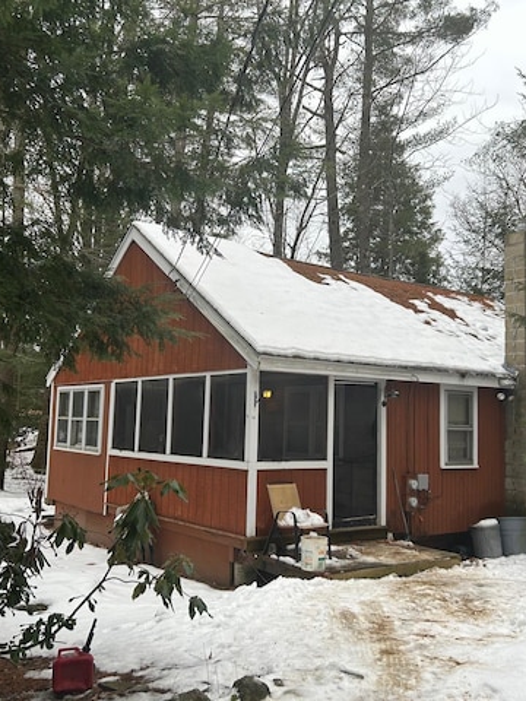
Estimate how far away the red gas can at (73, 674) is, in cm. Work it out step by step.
Endpoints: (73, 647), (73, 694)
Physical size ~ 31.2 cm
Size in the image = 694 - 647 = 47 px
Focal length ~ 690 px
Depth = focal length * physical size / size in the image = 690 * 31.2 / 47 = 458.0 cm
